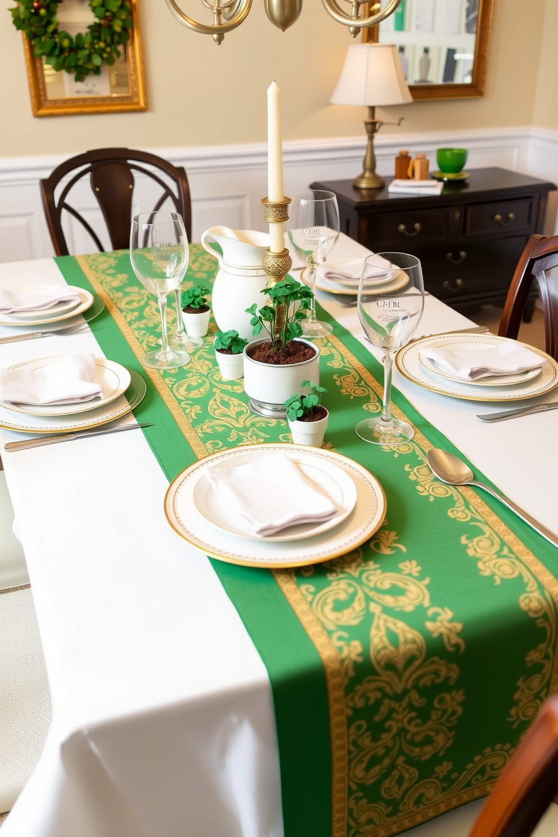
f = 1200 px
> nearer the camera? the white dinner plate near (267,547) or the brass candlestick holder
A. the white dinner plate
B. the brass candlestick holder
A. the white dinner plate
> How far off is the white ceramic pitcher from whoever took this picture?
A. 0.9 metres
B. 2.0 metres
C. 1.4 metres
B. 2.0 metres
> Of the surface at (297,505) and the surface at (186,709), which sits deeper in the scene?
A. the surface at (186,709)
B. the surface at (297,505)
B. the surface at (297,505)
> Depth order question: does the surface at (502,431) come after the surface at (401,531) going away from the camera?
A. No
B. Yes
B. Yes
